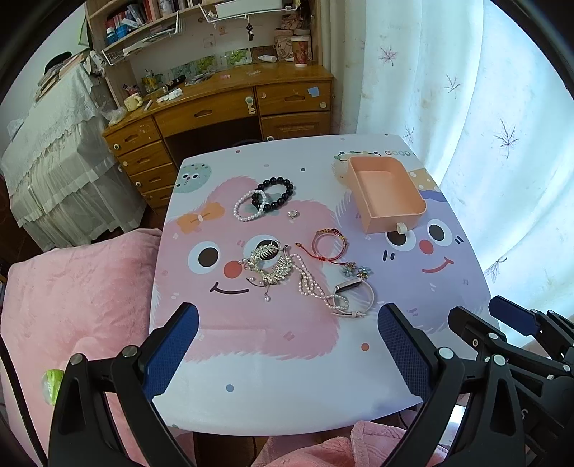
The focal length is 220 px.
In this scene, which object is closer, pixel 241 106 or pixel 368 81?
pixel 368 81

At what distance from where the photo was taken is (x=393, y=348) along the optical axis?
0.296ft

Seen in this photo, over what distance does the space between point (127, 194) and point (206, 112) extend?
0.767 meters

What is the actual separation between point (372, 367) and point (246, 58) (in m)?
1.553

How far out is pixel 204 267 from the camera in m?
0.384

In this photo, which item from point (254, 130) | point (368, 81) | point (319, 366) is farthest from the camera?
point (254, 130)

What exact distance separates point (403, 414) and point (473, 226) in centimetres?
39.0

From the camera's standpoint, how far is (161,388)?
0.218 ft

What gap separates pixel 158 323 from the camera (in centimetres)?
33.1

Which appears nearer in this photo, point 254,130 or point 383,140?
point 383,140

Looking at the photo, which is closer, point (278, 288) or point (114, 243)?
point (278, 288)

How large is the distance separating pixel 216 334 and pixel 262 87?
3.014ft

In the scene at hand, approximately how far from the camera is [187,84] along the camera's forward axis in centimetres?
87.2

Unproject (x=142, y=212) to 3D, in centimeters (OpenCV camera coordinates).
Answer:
(-99.1, -21.3, 129.2)

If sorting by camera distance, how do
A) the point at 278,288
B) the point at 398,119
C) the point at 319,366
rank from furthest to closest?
the point at 398,119, the point at 278,288, the point at 319,366

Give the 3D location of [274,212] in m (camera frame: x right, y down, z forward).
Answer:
(-0.022, -0.062, 0.437)

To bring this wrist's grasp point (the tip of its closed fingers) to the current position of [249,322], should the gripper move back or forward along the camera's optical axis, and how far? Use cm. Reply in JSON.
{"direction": "forward", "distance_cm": 19.8}

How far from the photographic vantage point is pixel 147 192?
1.155 metres

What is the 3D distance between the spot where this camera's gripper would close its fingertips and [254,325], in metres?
0.221

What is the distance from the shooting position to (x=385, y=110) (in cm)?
55.4

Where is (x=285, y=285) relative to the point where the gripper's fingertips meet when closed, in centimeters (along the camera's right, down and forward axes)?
(-0.1, 3.4, 22.5)

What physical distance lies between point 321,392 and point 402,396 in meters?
0.130

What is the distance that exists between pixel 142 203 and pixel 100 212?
324 millimetres

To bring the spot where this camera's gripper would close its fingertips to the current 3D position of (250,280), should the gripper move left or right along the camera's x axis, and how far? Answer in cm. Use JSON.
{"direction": "left", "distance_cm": 5.9}

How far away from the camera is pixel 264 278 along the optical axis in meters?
0.363

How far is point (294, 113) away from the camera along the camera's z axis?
2.920 feet

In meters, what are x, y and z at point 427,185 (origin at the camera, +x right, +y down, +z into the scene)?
(0.350, -0.142, 0.452)
